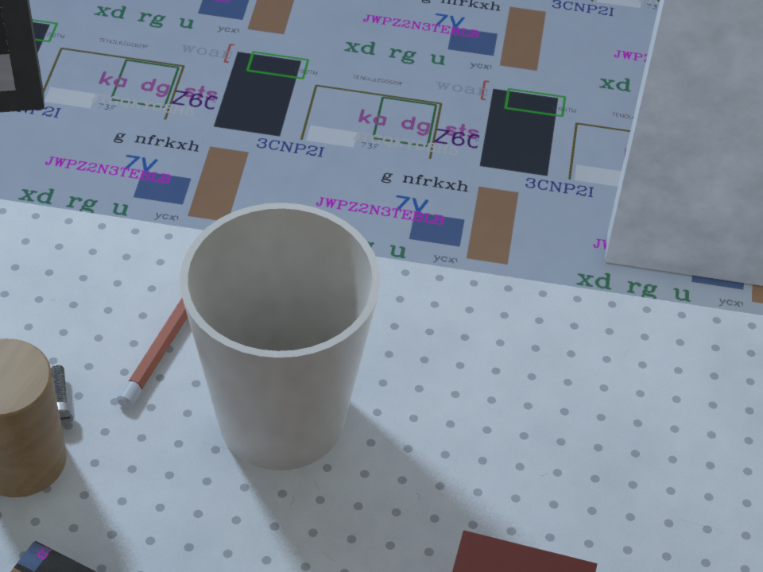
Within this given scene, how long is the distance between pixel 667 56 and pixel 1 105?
1215mm

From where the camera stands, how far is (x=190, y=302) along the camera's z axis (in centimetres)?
62.0

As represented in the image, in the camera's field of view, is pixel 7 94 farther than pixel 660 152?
No

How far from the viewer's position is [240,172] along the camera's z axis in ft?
6.743

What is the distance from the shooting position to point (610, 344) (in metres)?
0.734

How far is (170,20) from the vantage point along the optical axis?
2225 mm

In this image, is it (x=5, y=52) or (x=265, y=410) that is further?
(x=265, y=410)

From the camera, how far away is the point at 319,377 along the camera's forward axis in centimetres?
62.6

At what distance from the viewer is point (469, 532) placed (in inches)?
24.09

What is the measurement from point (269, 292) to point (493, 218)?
1.358 m

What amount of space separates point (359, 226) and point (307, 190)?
3.37 inches

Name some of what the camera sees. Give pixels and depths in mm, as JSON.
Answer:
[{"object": "bolt", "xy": [60, 390], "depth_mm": 695}]

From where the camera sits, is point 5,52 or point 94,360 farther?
point 94,360

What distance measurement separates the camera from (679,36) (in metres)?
1.701

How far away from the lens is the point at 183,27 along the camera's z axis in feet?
7.274

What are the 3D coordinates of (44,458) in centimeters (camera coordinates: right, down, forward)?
(-13.3, 6.8, 65.9)

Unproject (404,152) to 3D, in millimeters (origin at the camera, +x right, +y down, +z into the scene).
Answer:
(29, -167, 2089)

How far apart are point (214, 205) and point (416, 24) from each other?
41.9cm
